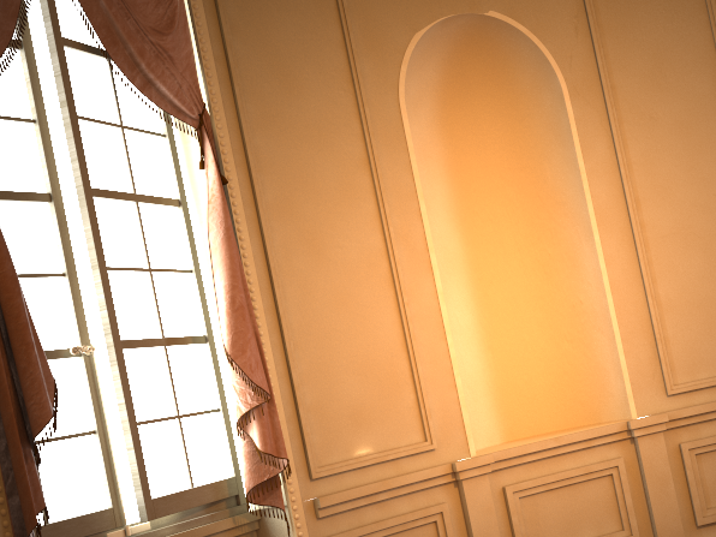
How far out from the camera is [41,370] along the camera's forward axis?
12.2 feet

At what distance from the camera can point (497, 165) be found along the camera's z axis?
599cm

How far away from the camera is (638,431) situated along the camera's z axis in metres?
5.38

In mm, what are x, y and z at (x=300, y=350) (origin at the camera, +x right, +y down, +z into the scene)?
(-253, 371, 4874)

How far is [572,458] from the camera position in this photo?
5361 mm

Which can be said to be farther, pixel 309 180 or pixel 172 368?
pixel 309 180

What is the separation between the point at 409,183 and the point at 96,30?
1603mm

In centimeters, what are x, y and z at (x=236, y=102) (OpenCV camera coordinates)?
(-53, -74, 496)

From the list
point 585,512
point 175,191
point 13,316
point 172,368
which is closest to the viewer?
point 13,316

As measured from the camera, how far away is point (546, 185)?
5868mm

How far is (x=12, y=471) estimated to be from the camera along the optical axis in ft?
12.5

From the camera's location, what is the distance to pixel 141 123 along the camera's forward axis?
486 centimetres

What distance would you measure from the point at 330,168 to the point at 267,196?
388mm

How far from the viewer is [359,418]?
4963 millimetres

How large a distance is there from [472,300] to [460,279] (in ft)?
0.45

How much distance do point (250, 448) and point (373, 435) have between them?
24.8 inches

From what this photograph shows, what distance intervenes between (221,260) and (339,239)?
26.7 inches

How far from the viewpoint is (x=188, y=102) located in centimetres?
477

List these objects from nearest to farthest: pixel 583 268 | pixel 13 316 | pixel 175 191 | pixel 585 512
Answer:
pixel 13 316 < pixel 175 191 < pixel 585 512 < pixel 583 268

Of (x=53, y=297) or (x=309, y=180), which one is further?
(x=309, y=180)

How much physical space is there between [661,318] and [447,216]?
4.24ft

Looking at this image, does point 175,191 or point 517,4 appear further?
point 517,4

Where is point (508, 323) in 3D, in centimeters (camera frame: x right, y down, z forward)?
(84, 31, 588)
